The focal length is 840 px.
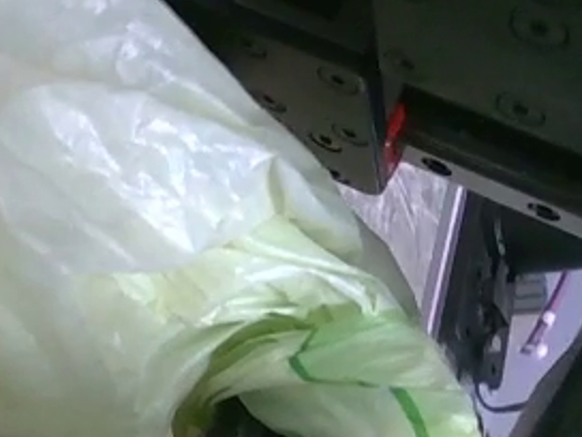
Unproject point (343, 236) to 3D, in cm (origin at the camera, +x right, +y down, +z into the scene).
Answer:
(0.7, 0.2, 10.6)

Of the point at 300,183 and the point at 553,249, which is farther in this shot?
the point at 553,249

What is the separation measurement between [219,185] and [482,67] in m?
0.033

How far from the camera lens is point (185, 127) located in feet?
0.312

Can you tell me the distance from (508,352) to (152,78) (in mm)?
472

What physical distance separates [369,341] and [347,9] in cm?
4.6

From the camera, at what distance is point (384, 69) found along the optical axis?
11.1cm

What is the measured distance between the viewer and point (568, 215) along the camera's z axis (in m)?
0.140

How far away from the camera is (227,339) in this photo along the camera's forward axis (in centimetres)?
10.0

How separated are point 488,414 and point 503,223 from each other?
114 millimetres

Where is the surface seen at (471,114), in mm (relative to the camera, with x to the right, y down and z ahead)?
(31, -17, 144)

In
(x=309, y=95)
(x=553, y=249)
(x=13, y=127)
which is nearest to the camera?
(x=13, y=127)

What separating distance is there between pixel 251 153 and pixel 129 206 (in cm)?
1.5

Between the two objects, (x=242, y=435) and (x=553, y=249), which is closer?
(x=242, y=435)

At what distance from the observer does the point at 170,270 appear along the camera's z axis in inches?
3.75

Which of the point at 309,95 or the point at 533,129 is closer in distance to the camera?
the point at 533,129

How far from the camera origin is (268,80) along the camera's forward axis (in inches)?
5.16

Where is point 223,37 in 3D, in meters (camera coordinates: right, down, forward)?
(-0.010, -0.026, 0.125)

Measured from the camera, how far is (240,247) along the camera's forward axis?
9.6 centimetres

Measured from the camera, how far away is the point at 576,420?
0.092 metres

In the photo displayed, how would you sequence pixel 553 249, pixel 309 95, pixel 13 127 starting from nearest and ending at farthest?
pixel 13 127 < pixel 309 95 < pixel 553 249

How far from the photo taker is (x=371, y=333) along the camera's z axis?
0.338 ft
